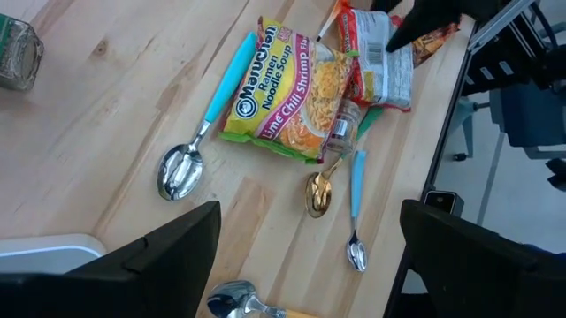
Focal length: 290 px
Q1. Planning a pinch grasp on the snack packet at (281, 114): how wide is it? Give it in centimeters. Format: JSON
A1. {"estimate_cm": 10.1}

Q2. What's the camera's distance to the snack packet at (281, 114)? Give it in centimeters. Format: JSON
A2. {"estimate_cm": 28.5}

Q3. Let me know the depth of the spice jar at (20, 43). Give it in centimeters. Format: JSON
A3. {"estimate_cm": 19.5}

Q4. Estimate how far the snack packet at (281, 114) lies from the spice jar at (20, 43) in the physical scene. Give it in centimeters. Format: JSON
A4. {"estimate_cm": 20.2}

